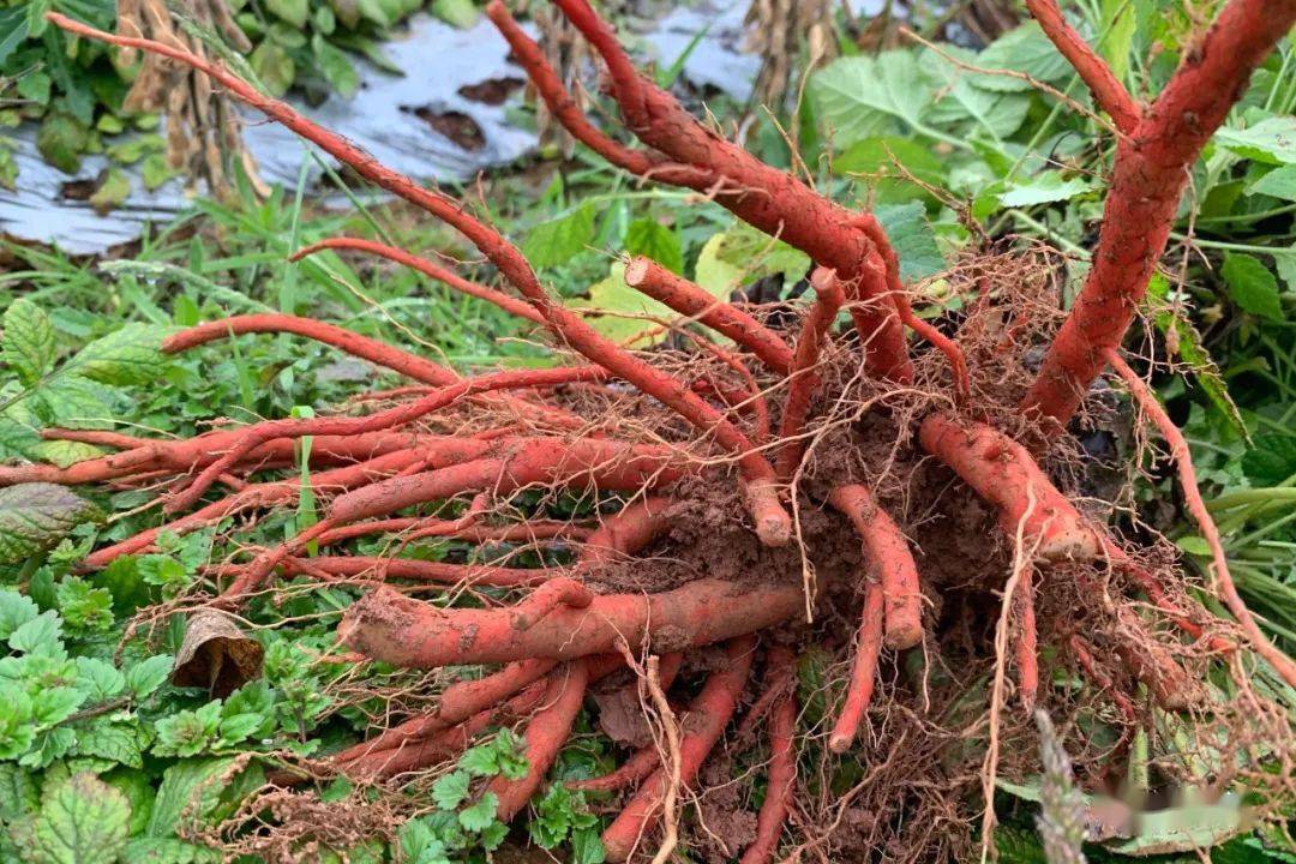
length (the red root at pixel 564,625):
277 mm
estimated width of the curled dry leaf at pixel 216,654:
51 mm
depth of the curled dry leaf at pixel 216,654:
834 mm
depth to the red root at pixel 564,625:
803 mm
